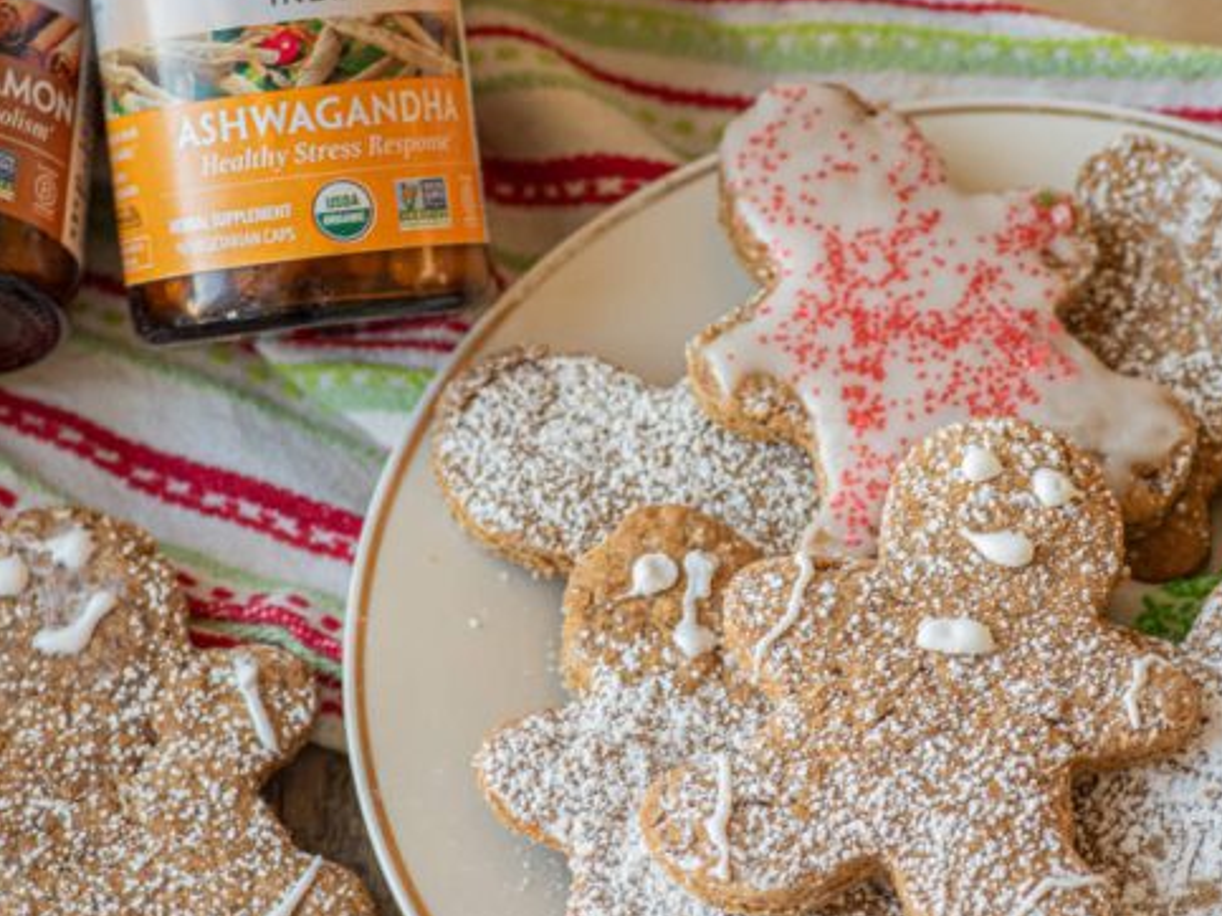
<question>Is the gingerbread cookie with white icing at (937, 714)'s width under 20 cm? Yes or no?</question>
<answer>yes</answer>
